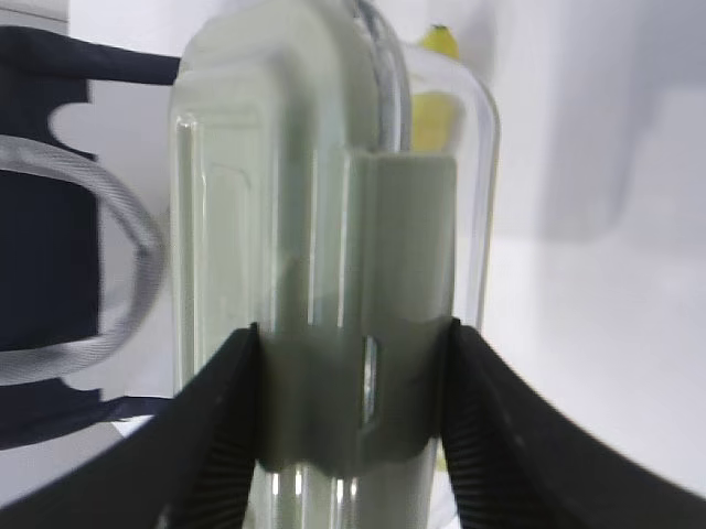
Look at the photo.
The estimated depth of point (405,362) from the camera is 99 mm.
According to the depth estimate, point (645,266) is 193 mm from the camera.
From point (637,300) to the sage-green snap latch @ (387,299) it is 139 mm.
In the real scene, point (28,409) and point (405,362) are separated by 290 mm, point to point.
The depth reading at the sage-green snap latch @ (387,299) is 95 mm.
